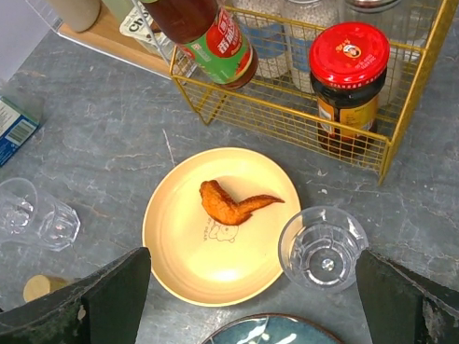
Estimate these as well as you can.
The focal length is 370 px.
Question: If this photo were flipped left-to-right, would the red-lidded jar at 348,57 appear to the left or right of the bottle at 188,15? Format: JSON
Answer: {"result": "left"}

Question: If the image were flipped only top to bottom, which side of the red-lidded jar would the bottle at 188,15 be on, left or right? Format: JSON
Answer: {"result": "left"}

